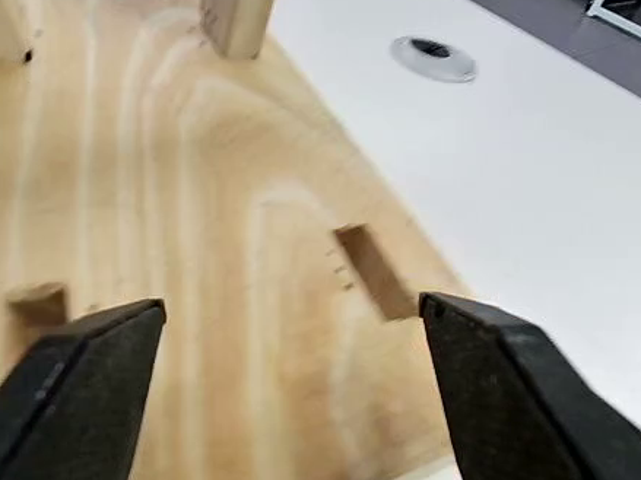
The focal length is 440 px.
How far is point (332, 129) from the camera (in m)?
0.186
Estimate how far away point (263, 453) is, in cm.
10.0
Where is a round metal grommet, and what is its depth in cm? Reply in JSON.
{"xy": [431, 59], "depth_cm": 33.1}
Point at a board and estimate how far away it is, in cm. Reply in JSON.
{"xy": [129, 165], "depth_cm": 14.8}
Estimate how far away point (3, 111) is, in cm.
15.3
